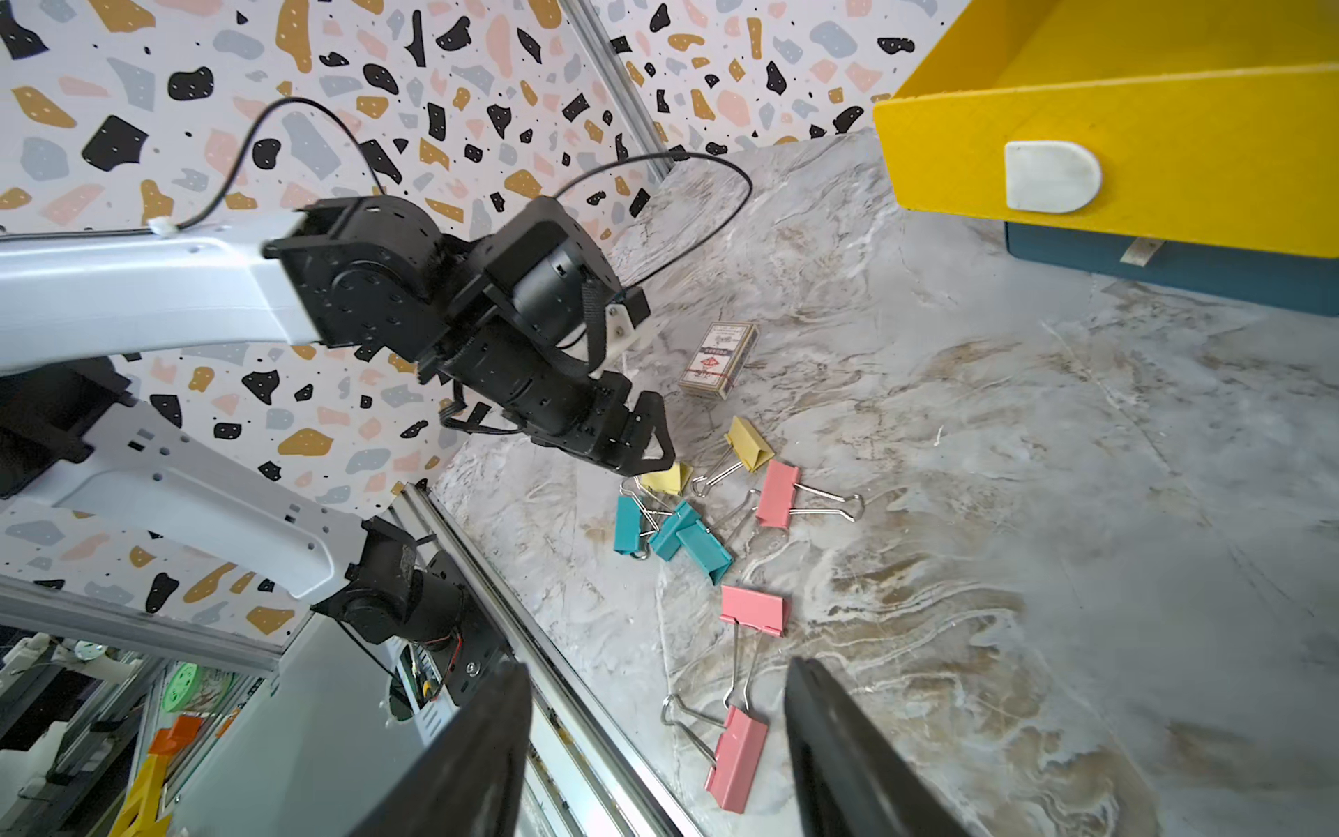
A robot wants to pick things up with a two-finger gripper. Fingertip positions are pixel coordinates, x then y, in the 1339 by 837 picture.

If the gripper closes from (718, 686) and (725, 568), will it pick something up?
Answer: No

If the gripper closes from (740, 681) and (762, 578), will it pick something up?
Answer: Yes

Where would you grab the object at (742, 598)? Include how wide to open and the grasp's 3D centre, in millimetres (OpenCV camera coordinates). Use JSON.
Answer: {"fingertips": [[748, 573], [763, 661]], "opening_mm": 62, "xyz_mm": [72, 140, 354]}

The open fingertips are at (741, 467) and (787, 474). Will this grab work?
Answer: No

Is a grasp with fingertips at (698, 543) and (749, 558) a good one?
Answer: No

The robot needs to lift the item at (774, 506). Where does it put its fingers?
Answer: [[743, 499], [820, 508]]

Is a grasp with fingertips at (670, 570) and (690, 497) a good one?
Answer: Yes

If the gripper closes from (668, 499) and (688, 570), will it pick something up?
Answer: No

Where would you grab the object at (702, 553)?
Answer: [[664, 574], [690, 493]]

